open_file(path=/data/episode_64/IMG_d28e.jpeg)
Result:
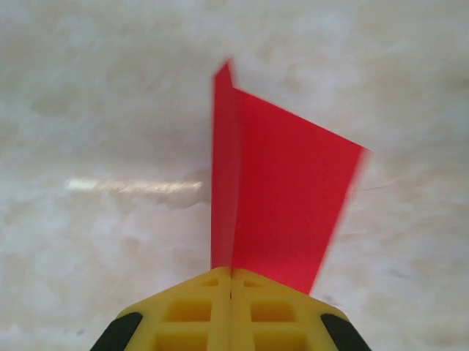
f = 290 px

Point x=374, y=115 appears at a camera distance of 211 mm.
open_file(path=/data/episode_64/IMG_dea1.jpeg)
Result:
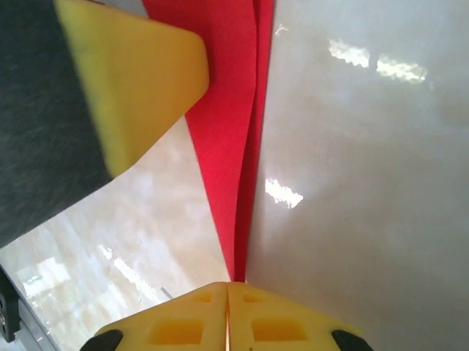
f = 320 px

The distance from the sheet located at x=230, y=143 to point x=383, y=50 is 42 mm.
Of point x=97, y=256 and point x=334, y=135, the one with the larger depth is point x=97, y=256.
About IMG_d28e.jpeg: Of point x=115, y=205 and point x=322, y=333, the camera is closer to point x=322, y=333.
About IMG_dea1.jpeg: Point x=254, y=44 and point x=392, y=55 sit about 31 mm from each other.
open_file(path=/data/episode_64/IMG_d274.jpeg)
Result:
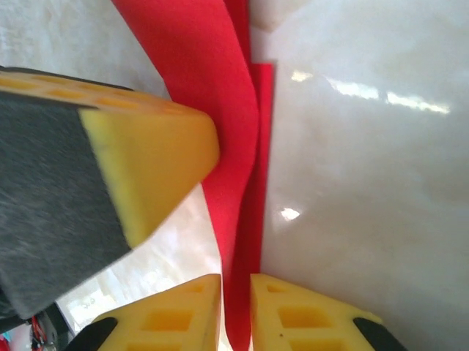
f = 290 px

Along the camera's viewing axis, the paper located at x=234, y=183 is 87 mm out.
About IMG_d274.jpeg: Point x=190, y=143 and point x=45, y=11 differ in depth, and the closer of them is point x=190, y=143.
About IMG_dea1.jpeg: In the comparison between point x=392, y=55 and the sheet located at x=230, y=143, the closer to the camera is point x=392, y=55.
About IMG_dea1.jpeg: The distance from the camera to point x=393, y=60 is 62 mm.
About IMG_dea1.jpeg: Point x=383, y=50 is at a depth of 62 mm.
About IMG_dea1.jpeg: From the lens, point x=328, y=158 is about 74 mm away.
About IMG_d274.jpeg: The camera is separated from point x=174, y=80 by 96 mm.
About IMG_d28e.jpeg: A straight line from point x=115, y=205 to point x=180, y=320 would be 146 mm long.
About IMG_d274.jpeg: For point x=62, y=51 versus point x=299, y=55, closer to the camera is point x=299, y=55.
